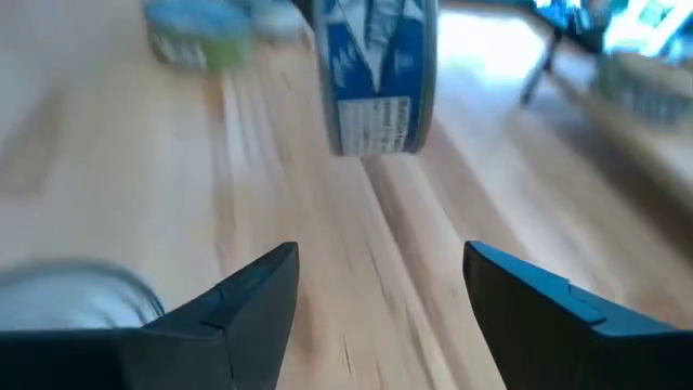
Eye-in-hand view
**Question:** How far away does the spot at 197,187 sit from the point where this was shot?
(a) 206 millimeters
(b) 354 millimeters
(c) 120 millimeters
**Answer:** (a)

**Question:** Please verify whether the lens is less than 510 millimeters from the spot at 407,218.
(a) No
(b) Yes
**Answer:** (b)

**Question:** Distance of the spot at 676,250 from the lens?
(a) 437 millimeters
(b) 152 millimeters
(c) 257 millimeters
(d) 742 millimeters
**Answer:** (c)

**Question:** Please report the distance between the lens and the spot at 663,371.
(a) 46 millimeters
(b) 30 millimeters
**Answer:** (a)

